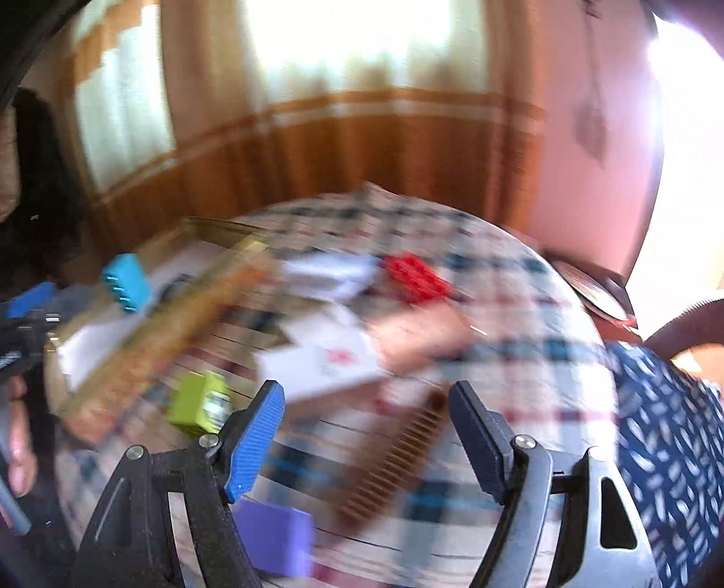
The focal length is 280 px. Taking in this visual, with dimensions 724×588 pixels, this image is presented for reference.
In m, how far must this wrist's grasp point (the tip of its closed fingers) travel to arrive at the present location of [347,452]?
0.050

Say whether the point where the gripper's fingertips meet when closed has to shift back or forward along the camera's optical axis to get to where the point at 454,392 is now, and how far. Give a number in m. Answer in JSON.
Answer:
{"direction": "back", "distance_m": 0.026}

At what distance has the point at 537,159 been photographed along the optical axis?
1.470ft

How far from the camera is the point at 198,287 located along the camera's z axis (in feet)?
0.684

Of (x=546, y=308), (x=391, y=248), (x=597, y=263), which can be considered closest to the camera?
(x=546, y=308)

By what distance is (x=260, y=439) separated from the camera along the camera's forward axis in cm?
8.5

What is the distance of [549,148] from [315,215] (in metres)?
0.627

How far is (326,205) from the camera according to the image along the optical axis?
40.5 centimetres

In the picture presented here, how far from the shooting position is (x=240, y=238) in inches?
11.87

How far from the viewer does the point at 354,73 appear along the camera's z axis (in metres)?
0.449

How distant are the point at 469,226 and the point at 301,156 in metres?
0.504

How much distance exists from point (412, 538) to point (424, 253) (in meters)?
0.254

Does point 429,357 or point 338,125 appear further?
point 338,125

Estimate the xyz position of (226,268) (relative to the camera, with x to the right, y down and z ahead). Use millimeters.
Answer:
(-128, -39, 230)

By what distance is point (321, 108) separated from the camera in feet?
1.731

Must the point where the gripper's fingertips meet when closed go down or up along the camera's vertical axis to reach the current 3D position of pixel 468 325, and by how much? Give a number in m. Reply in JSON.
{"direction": "up", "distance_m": 0.027}

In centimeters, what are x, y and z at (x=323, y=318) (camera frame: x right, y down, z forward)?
(-3.1, 0.5, 20.2)

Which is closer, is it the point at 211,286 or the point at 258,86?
the point at 211,286

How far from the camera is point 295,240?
342mm

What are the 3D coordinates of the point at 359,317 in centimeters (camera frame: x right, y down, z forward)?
(-0.5, 0.5, 23.0)

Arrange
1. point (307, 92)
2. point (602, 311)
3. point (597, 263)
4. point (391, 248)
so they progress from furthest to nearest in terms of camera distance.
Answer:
point (597, 263), point (307, 92), point (602, 311), point (391, 248)

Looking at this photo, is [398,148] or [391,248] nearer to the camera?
[391,248]

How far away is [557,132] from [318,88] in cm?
60.9

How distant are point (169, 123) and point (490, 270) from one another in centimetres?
84.4

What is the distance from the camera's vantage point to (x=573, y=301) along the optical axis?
199 mm

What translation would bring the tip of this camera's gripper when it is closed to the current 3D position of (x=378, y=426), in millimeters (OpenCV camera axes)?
(7, 32, 28)
